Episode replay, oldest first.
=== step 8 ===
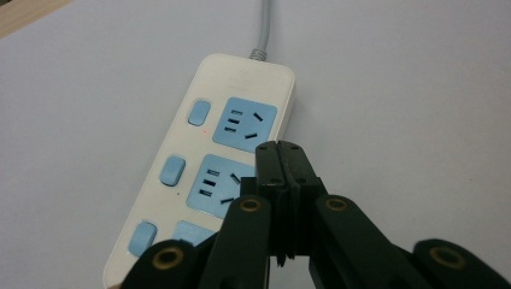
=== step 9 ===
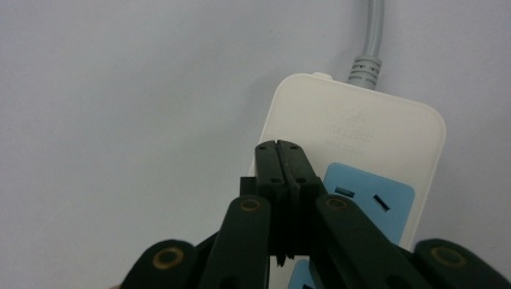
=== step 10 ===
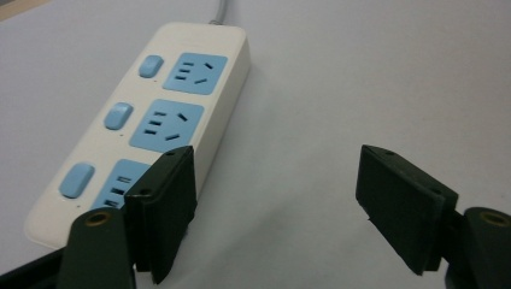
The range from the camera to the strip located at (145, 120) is 6.0 inches.
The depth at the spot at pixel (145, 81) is 6.6 inches.
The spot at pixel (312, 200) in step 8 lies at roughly 3.2 inches from the camera.
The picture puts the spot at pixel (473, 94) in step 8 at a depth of 7.4 inches.
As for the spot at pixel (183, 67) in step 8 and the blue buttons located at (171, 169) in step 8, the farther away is the spot at pixel (183, 67) in step 8.
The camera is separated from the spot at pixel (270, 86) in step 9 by 5.8 inches.
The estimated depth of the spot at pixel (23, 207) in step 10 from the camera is 6.4 inches.
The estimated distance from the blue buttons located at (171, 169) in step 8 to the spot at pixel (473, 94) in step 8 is 8.6 inches.
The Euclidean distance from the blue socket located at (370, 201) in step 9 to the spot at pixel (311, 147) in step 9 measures 1.3 inches.
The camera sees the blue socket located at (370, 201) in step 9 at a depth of 4.1 inches.
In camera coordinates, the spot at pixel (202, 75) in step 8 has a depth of 7.3 inches.
